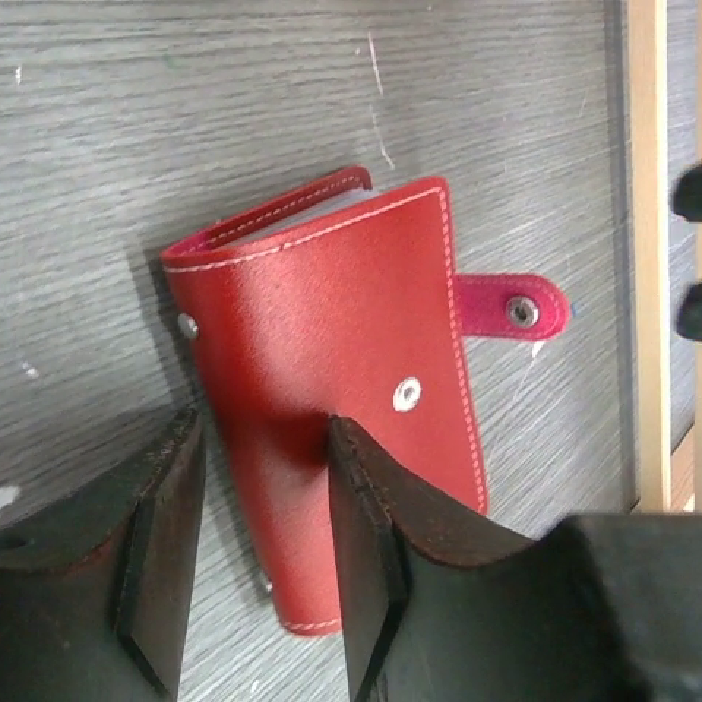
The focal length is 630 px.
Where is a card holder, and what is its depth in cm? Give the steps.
Pixel: (331, 307)
Edges: (222, 439), (565, 324)
Apparent span = √((565 − 222)² + (439 − 324)²) = 362 px
Actual span ≈ 8.8 cm
Depth = focal length × actual span ÷ apparent span = 630 × 8.8 ÷ 362 = 15.3 cm
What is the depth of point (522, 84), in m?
0.239
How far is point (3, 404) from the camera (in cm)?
12.2
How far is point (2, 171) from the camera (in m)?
0.117
